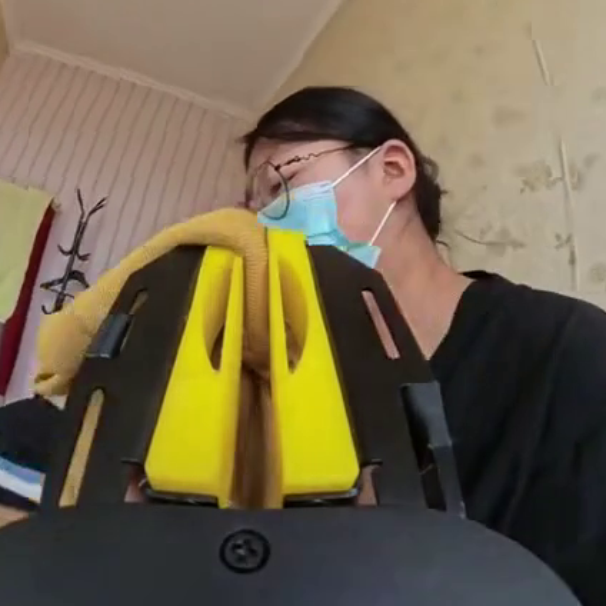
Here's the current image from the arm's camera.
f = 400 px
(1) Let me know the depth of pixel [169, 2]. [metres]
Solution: 2.549 m.
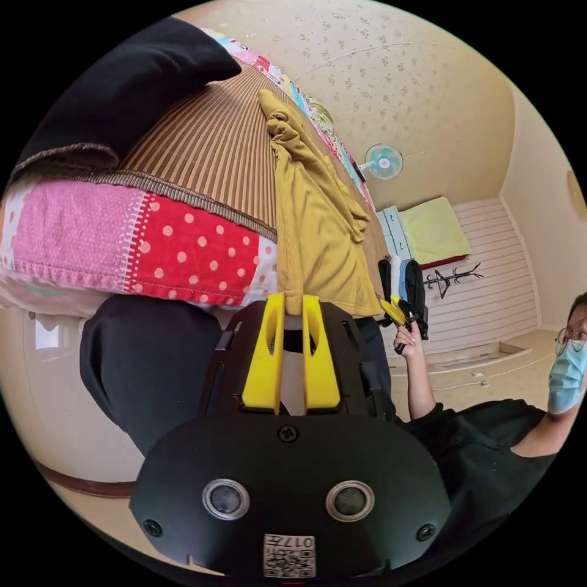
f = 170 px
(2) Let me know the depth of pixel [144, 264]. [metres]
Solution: 0.119 m.
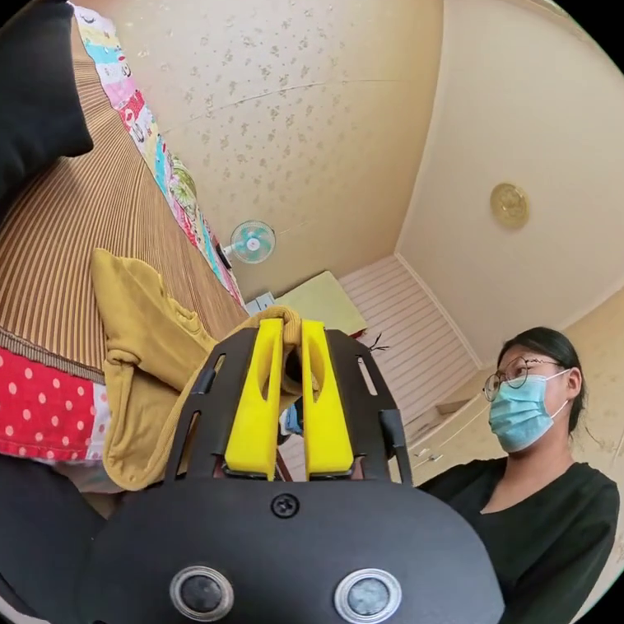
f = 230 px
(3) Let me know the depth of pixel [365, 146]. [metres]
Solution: 2.343 m.
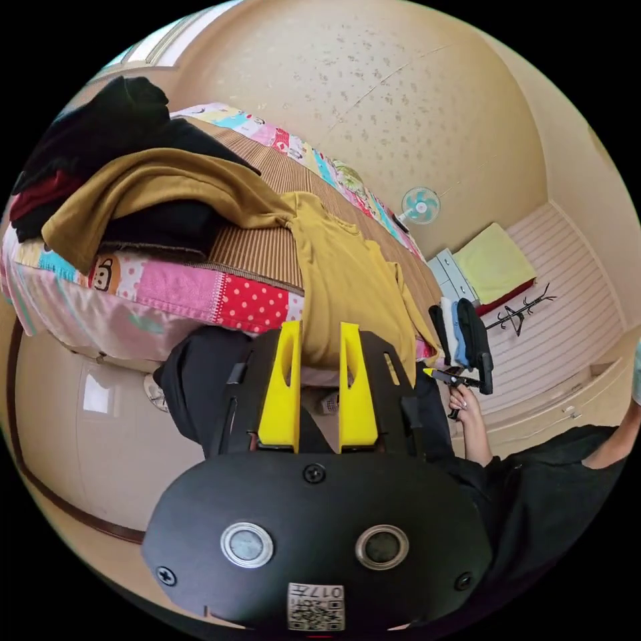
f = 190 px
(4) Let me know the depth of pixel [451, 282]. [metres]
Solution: 2.599 m.
